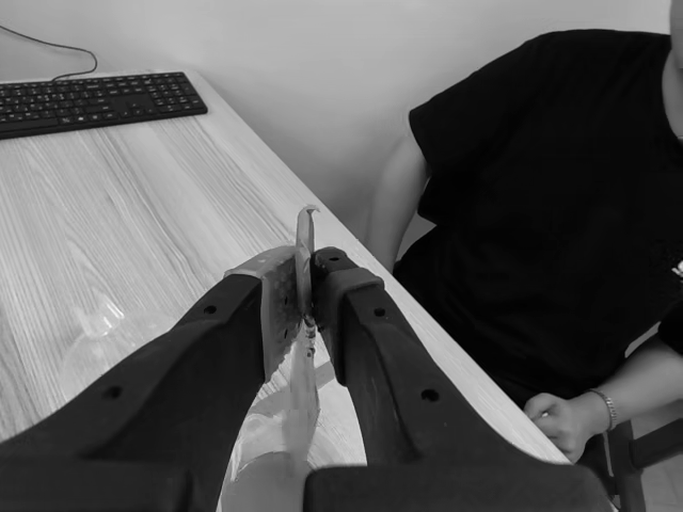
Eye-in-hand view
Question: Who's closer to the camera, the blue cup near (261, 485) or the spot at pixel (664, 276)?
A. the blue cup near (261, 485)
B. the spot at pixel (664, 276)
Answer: A. the blue cup near (261, 485)

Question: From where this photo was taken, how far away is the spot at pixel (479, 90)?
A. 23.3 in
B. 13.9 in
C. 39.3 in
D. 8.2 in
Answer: A. 23.3 in

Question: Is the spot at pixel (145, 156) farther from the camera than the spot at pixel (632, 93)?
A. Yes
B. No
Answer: A. Yes

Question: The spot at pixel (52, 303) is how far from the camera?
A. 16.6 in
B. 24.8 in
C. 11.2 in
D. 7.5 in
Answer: A. 16.6 in

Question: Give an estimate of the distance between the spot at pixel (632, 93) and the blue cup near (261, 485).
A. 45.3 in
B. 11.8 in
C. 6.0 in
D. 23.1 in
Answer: D. 23.1 in

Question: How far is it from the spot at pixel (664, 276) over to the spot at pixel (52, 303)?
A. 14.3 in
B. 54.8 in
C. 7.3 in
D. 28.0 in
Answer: D. 28.0 in

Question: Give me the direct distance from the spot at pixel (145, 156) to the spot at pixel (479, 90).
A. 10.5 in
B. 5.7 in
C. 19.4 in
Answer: C. 19.4 in

